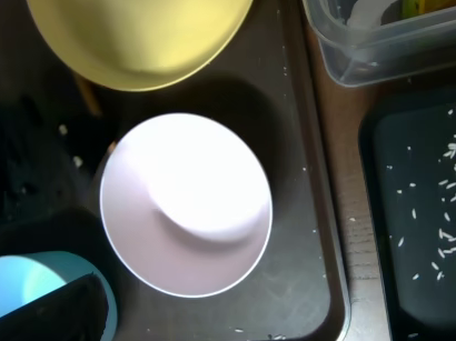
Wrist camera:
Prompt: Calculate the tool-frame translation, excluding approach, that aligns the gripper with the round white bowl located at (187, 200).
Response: Go 7.2 cm to the left and 6.1 cm down.

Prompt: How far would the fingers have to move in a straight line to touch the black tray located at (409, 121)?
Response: The gap is 18.3 cm.

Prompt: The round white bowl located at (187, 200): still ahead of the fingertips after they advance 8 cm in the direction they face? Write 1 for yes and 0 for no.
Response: 1

